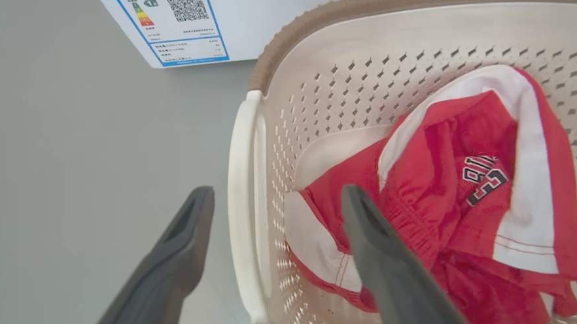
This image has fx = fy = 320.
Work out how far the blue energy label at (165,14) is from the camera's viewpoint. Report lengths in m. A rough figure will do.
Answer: 0.26
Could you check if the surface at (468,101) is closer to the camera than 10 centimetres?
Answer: no
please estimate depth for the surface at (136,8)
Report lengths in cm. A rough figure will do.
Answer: 25
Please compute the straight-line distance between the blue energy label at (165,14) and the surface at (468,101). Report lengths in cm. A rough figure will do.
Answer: 25
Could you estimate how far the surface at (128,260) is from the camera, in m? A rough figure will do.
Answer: 0.30
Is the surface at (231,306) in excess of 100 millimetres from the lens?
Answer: yes
